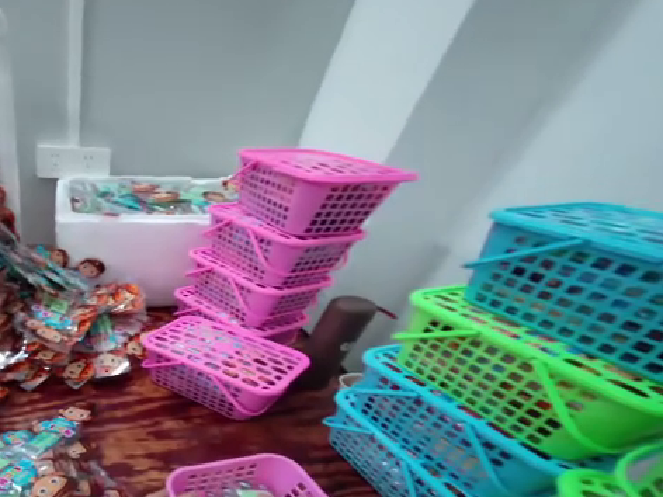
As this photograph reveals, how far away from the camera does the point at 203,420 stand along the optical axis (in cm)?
56.3

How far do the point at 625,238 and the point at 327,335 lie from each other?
0.329 m

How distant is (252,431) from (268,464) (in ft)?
0.540

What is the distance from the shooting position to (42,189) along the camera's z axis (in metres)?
1.033

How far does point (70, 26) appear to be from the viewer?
0.896 metres

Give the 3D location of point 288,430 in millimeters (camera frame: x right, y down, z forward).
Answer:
(-34, 326, 613)

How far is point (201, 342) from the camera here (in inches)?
23.94

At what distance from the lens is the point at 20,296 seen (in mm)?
535

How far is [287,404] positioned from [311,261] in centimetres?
27.8

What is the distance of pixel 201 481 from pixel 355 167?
51.5cm

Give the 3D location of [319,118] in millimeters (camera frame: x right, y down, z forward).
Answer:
(-42, -374, 1194)

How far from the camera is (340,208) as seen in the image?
634 millimetres

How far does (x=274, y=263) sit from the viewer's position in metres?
0.650

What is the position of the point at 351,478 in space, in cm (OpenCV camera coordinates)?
(4.4, 36.8, 55.6)

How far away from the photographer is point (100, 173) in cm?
101.4

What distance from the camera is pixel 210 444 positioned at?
20.54 inches
